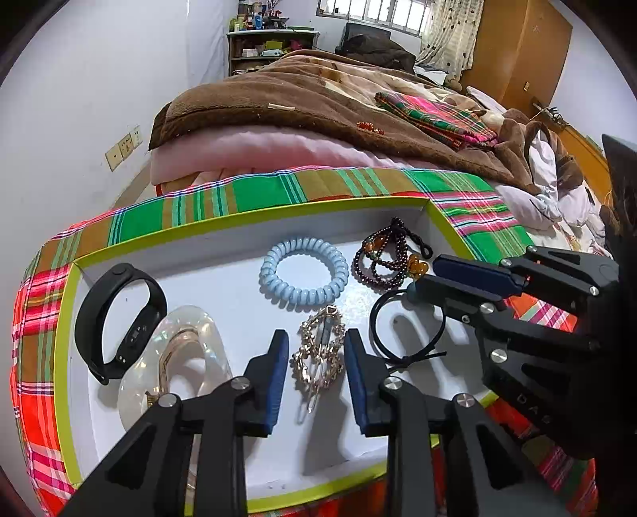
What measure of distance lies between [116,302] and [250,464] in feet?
0.45

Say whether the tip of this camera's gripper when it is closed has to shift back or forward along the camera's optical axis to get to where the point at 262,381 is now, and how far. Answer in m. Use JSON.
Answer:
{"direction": "back", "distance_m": 0.049}

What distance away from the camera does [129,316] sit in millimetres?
127

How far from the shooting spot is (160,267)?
0.14 m

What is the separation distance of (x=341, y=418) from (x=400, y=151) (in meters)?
0.39

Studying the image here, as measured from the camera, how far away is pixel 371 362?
91mm

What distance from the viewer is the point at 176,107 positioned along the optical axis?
0.28m

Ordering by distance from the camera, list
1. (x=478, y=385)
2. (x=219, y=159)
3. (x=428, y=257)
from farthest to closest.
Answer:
(x=219, y=159), (x=428, y=257), (x=478, y=385)

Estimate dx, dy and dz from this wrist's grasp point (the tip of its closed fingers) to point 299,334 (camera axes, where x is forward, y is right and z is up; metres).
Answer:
(0.006, -0.008, 0.000)

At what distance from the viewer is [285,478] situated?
3.57 inches

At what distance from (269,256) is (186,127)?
0.29 meters

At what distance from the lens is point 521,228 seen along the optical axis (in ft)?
0.79

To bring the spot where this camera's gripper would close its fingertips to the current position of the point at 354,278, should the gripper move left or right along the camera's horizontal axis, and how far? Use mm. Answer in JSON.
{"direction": "right", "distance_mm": 27}

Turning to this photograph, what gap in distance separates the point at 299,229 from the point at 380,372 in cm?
10.9

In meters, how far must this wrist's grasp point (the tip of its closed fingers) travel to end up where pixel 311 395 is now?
0.03

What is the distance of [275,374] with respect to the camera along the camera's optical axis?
0.287 ft

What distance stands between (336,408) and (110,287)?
12.7 cm

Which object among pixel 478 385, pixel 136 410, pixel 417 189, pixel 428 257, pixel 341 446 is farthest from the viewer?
pixel 417 189

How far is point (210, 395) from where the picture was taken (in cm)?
7.0

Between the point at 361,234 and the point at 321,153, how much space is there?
0.20 metres

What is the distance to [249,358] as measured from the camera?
0.13 metres

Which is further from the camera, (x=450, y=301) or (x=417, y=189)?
(x=417, y=189)

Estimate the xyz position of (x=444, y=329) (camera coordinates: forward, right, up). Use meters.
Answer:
(0.148, 0.089, -0.039)

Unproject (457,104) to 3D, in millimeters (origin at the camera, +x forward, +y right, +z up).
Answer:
(744, 625, 742)

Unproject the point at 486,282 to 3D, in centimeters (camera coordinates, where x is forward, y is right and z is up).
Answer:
(11.8, 10.1, -0.5)

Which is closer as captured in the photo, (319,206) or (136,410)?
(136,410)

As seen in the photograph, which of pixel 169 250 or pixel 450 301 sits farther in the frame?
pixel 169 250
